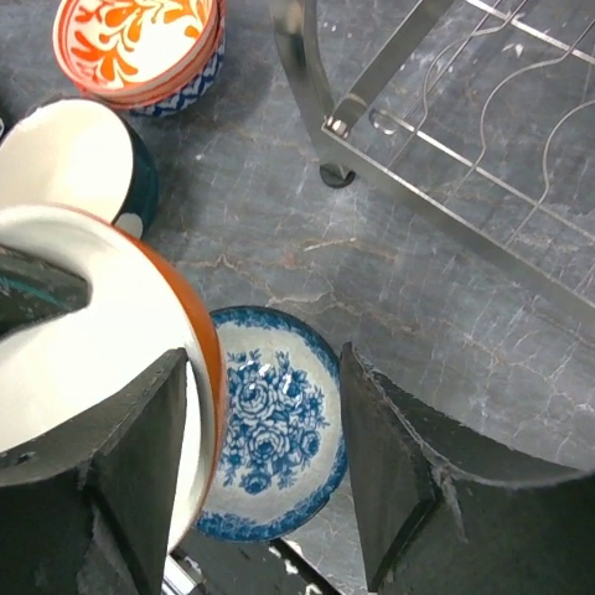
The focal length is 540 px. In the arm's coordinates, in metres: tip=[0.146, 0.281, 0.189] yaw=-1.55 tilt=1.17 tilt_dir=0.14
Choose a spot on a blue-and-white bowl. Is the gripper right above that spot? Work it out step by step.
Blue-and-white bowl: at (284, 461)
Going straight down, the gripper lands at: (352, 405)
Gap right in the image ≈ -0.039 m
Gap up in the image ≈ -0.032 m
Image right, in the arm's axes = (cos(yaw), sin(yaw)) = (cos(-1.55), sin(-1.55)) = (0.021, -1.000)
Image up, in the arm's axes = (-sin(yaw), cos(yaw)) = (1.000, 0.021)
Move = gap right × image right + gap up × image up = -0.039 × (0.021, -1.000) + (-0.032) × (1.000, 0.021) = (-0.033, 0.038) m
Target = tip + move = (0.146, 0.281) + (-0.033, 0.038) = (0.113, 0.319) m
Length of the move = √((-0.033)² + 0.038²) = 0.050 m
Lined up (within 0.02 m)? 0.050 ≥ 0.02, so no
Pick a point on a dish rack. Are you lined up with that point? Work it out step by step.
Dish rack: at (575, 124)
Going straight down, the gripper lands at: (352, 405)
Gap right in the image ≈ 0.140 m
Gap up in the image ≈ 0.161 m
Image right, in the arm's axes = (cos(yaw), sin(yaw)) = (cos(-1.55), sin(-1.55)) = (0.021, -1.000)
Image up, in the arm's axes = (-sin(yaw), cos(yaw)) = (1.000, 0.021)
Move = gap right × image right + gap up × image up = 0.140 × (0.021, -1.000) + 0.161 × (1.000, 0.021) = (0.164, -0.137) m
Target = tip + move = (0.146, 0.281) + (0.164, -0.137) = (0.310, 0.144) m
Length of the move = √(0.164² + (-0.137)²) = 0.214 m
Lined up (within 0.02 m)? 0.214 ≥ 0.02, so no
